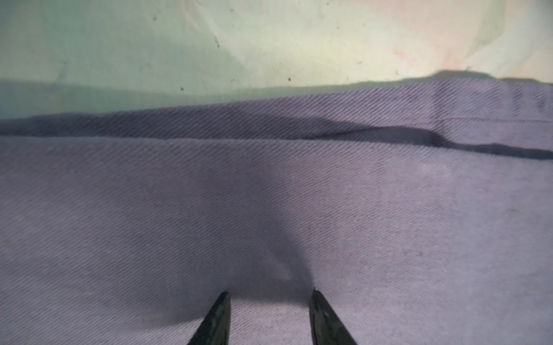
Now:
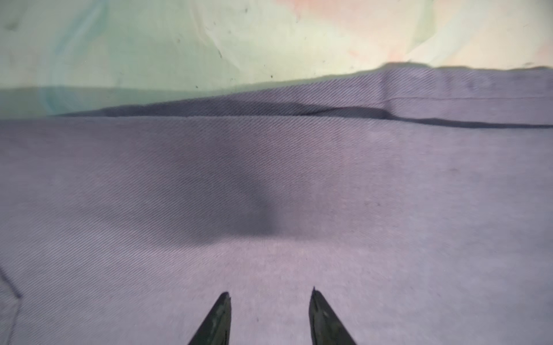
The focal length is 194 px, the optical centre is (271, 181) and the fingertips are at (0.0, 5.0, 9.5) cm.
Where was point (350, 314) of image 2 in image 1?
out of view
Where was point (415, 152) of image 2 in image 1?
[471, 190]
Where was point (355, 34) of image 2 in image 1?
[404, 27]
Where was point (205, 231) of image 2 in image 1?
[193, 288]
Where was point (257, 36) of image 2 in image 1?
[271, 19]
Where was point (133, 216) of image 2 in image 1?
[88, 271]
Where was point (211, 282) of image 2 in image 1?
out of view
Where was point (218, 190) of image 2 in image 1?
[212, 236]
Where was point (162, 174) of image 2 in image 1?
[130, 215]
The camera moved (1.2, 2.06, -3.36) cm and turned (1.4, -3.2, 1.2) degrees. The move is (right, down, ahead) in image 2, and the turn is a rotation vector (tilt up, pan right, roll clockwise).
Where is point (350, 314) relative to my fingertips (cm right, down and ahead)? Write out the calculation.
In image 1: out of view, so can't triangulate
Estimated depth: about 13.9 cm
Right of the camera: about 5.7 cm
Down from the camera: about 8.9 cm
From the fingertips = (right, down, depth) - fingertips = (5.7, 8.9, 13.9) - (0.0, 5.0, 9.5) = (5.7, 3.9, 4.4) cm
If I closed now, would that point be between the fingertips? no
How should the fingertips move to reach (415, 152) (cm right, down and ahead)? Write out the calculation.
In image 1: (471, 190)
Lens distortion: small
Corrected for the turn = (471, 190) rotated by (-1.4, 3.2, -1.2) degrees = (495, 191)
Disparity in x = 495 - 415 = 80 px
Pixels from centre = 495 - 271 = 224 px
Depth = (focal length * move right - pixels from centre * move ahead) / disparity = (194 * 1.2 - 224 * (-3.36)) / 80 = (232.8 - (-752.64)) / 80 = 985.44 / 80 = 12.3 cm
Right of the camera: about 9.2 cm
Down from the camera: about -1.7 cm
From the fingertips = (right, down, depth) - fingertips = (9.2, -1.7, 12.3) - (0.0, 5.0, 9.5) = (9.2, -6.7, 2.8) cm
If I closed now, would that point be between the fingertips? no
